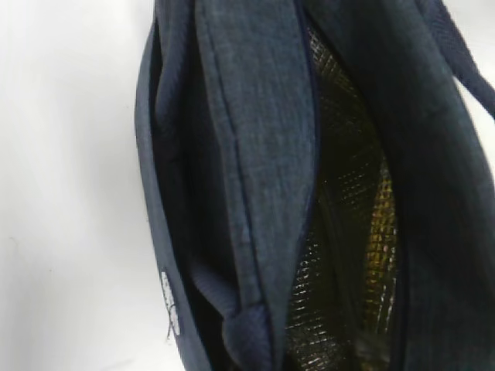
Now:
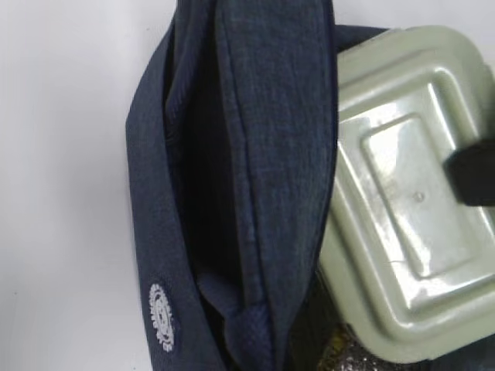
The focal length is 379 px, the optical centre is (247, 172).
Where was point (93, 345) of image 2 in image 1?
[126, 317]
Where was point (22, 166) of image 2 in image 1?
[45, 146]
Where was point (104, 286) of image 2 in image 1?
[133, 260]
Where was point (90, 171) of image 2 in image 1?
[112, 148]
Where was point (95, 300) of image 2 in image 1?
[125, 274]
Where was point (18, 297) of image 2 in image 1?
[51, 273]
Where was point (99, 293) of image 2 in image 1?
[128, 267]
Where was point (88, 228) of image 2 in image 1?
[114, 205]
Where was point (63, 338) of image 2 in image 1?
[96, 312]
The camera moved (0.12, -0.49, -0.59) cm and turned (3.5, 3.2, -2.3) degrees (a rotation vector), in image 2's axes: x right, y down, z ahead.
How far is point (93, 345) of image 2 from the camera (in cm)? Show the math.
Same point in image 1: (126, 317)
Lens distortion: small
Corrected for the turn = (126, 317) rotated by (-3.5, -3.2, 2.3) degrees = (92, 342)
Parallax in y = 342 - 345 = -3 px, too small to triangulate
Estimated depth ≈ 30.5 cm
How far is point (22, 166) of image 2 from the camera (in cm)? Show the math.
Same point in image 1: (45, 146)
Lens distortion: small
Corrected for the turn = (45, 146) rotated by (-3.5, -3.2, 2.3) degrees = (18, 160)
Parallax in y = 160 - 166 = -6 px, too small to triangulate
Estimated depth ≈ 32.0 cm
